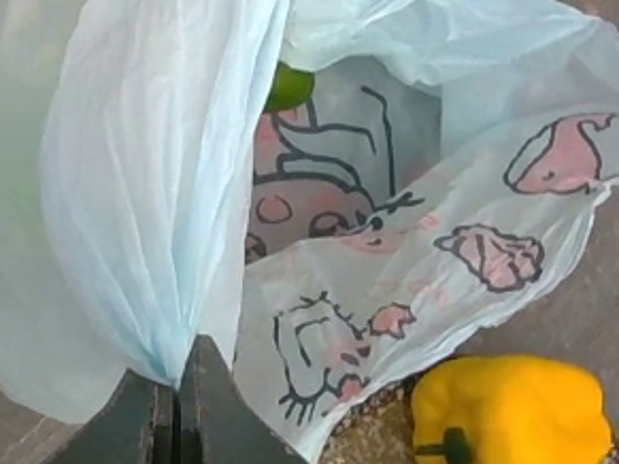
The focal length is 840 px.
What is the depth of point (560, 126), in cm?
30.9
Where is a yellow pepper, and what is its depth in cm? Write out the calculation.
Position in the image: (509, 428)
Edge pixels: (413, 438), (610, 428)
Size in pixels = sqrt((610 - 413)**2 + (438 - 428)**2) = 197 px
True size ~ 9.2 cm
Distance from the camera = focal length * true size / size in pixels = 840 * 9.2 / 197 = 39.2 cm
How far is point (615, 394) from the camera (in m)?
0.486
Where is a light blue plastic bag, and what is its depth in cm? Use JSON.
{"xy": [75, 173], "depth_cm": 13.9}
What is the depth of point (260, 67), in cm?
14.4
